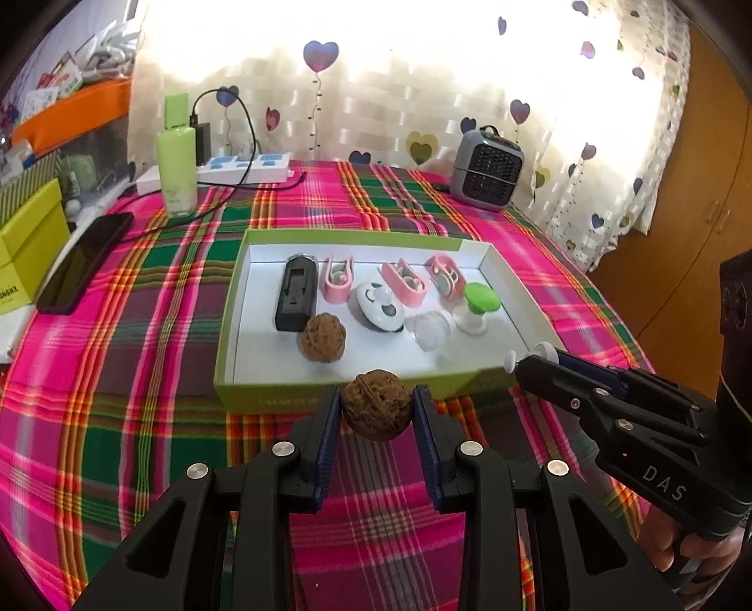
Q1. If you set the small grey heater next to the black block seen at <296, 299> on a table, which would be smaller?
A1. The black block.

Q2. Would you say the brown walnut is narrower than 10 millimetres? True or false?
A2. False.

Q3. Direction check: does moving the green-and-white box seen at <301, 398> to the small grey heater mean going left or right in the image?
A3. Right.

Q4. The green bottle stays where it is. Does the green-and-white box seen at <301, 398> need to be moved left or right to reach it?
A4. Left.

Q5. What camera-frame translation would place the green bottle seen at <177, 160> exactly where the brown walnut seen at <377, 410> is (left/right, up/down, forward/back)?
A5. Right 220 millimetres, then down 211 millimetres, then back 123 millimetres.

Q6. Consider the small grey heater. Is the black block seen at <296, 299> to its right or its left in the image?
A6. Left.

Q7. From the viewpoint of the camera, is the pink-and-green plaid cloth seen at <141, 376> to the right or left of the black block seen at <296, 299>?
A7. Left.

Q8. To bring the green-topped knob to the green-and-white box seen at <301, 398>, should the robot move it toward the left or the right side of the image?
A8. Left.

